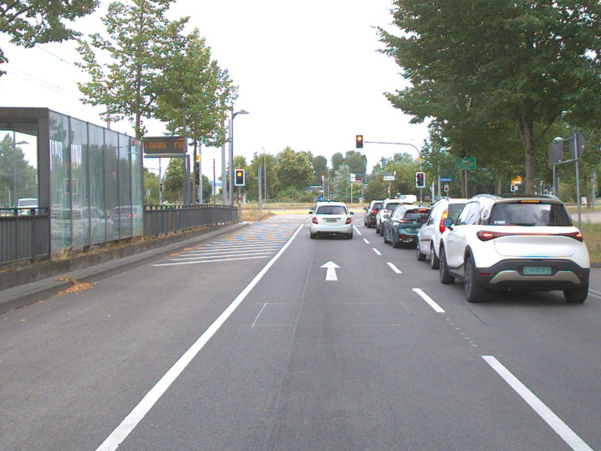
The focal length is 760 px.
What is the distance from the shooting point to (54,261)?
14.3m

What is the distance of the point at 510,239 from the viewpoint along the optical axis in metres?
11.1

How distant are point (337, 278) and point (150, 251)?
755cm

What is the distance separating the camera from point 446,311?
34.3 feet

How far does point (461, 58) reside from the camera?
73.0ft

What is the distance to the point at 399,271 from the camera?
16.7 m

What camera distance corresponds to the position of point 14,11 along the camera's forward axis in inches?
526

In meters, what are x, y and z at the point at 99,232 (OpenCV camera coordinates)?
(-4.57, 0.14, 17.56)

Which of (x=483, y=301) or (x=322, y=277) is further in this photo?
(x=322, y=277)

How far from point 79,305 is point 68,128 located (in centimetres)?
520

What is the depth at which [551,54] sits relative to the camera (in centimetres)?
2044

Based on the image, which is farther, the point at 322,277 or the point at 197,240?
the point at 197,240

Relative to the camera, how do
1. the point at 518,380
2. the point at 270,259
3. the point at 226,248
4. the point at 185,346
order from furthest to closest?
the point at 226,248 → the point at 270,259 → the point at 185,346 → the point at 518,380

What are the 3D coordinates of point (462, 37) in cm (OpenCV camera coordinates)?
(477, -530, 2201)

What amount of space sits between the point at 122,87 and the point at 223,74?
30.3 ft

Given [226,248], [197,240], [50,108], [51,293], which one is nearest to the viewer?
[51,293]

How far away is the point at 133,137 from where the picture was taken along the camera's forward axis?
20.4 metres

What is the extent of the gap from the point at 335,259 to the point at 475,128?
12146 mm

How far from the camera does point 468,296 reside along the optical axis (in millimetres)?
12249

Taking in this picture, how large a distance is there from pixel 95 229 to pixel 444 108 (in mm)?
17184

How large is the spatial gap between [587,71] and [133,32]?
41.3 ft

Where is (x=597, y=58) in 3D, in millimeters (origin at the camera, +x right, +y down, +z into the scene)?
(8456, -4534, 21027)

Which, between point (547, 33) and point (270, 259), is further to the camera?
point (547, 33)
